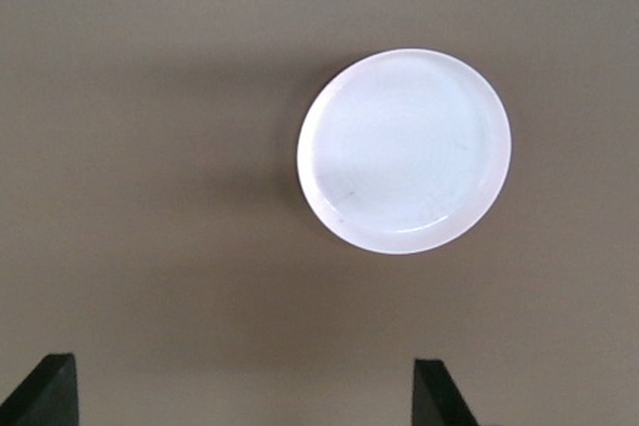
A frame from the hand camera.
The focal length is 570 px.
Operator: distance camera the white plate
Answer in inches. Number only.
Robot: 20.1
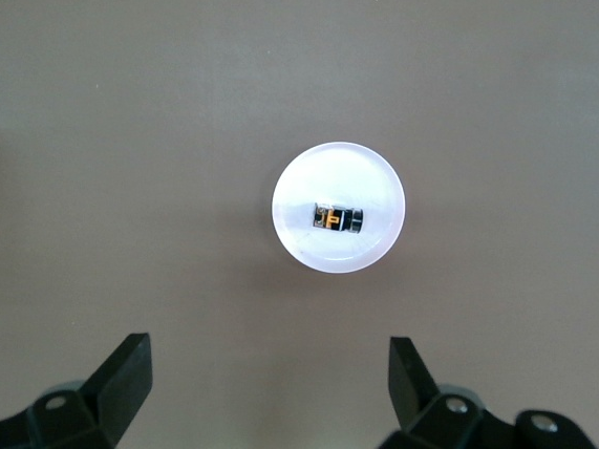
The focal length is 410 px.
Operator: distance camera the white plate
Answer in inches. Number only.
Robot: 22.7
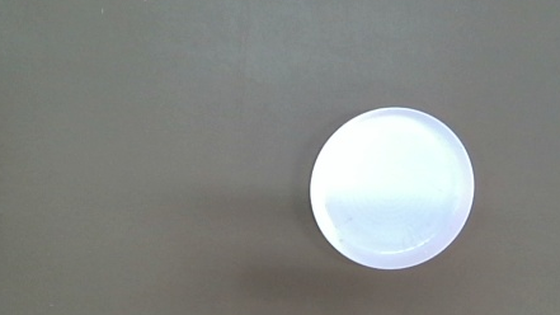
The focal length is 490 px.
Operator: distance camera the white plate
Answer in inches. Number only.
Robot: 22.4
